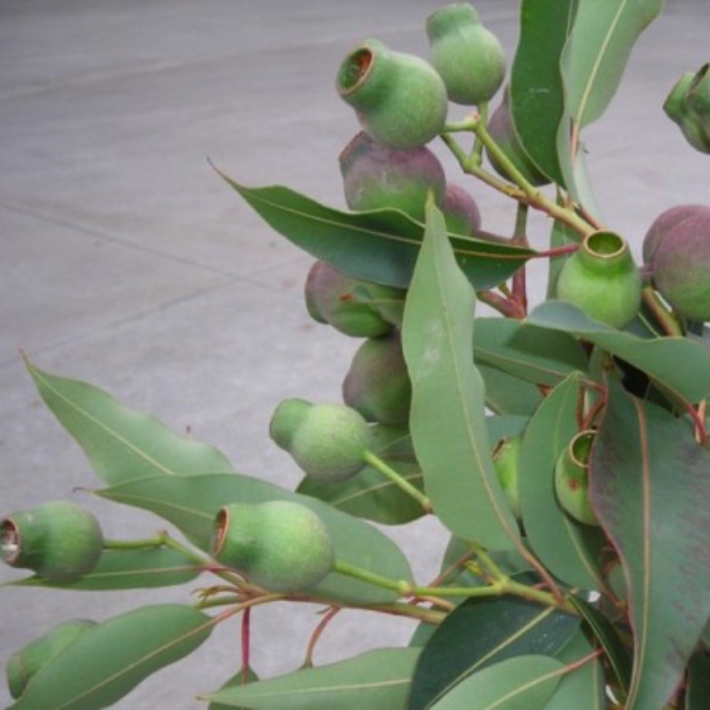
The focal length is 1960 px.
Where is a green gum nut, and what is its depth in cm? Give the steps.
Position in the image: (273, 545)
Edges: (213, 527), (332, 560)
Apparent size = √((332 - 213)² + (560 - 527)²) = 123 px
Real size ≈ 3.4 cm
Depth = focal length · real size / apparent size = 1960 · 3.4 / 123 = 54.2 cm
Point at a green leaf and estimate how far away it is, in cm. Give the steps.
Position in the image: (450, 398)
Edges: (431, 205), (475, 540)
Apparent size = √((475 - 431)² + (540 - 205)²) = 338 px
Real size ≈ 9.6 cm
Depth = focal length · real size / apparent size = 1960 · 9.6 / 338 = 55.7 cm
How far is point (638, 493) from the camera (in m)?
0.556
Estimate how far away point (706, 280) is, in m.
0.569
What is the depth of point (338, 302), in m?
0.636
